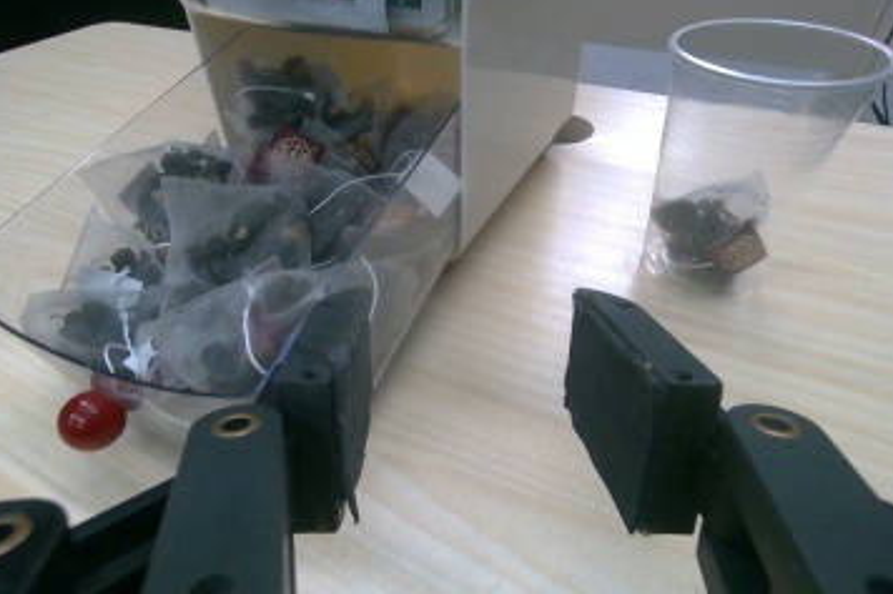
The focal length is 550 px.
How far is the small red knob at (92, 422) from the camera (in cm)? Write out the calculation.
Actual size ≈ 1.7 cm
Edge pixels: (92, 389), (92, 449)
Size in the image = 449 − 389 = 60 px
Depth = focal length × actual size / size in the image = 550 × 1.7 / 60 = 15.6 cm
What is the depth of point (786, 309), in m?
0.225
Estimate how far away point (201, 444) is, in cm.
6.5
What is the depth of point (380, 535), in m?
0.160
